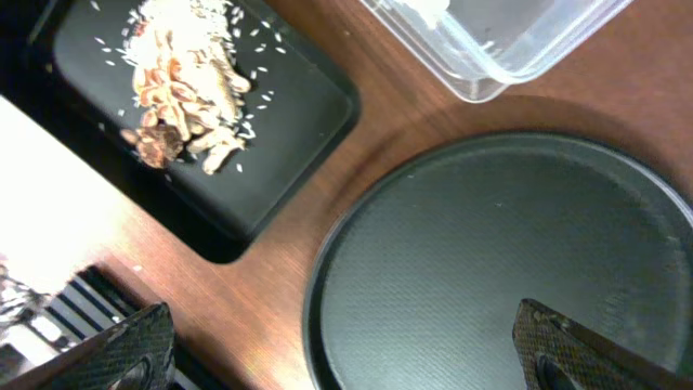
[request] How far is the shallow black tray at (232, 200) from where the picture was taken (centimeters)? Just the number.
[reply] 31.9
[request] The distance from the gripper fingertips to the round black tray at (515, 217) is what (centimeters)? Just the number.
[reply] 25.9
[request] Could you tell me how far to the left or right the shallow black tray at (232, 200) is from the fingers (centimeters)?
[reply] 10.5 to the left
